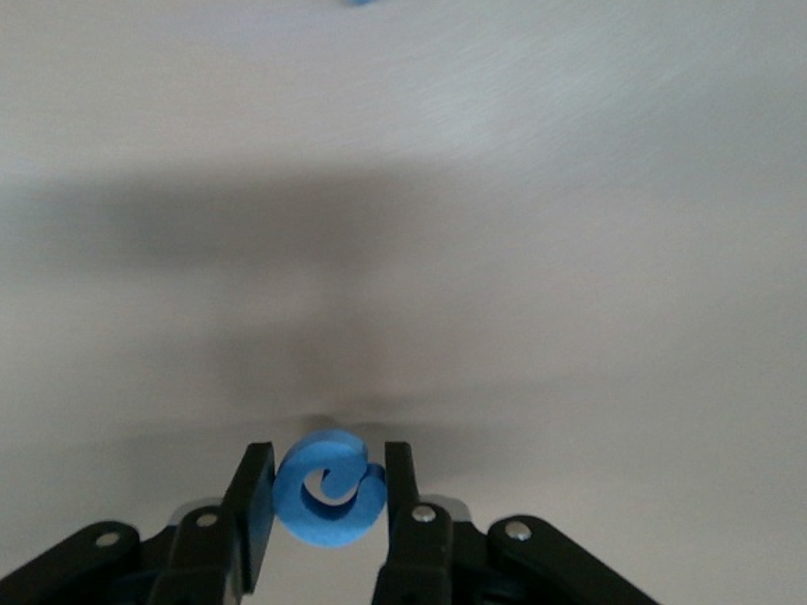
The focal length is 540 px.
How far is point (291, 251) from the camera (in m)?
0.155
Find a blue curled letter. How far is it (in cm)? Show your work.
Pixel: (337, 452)
Edges: (290, 449), (369, 528)
Size in pixels = sqrt((369 - 290)^2 + (528 - 449)^2) = 112 px
Actual size: about 3.1 cm
Distance = focal length * actual size / size in pixels = 540 * 3.1 / 112 = 14.9 cm
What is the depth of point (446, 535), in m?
0.110
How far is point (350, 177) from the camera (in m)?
0.151
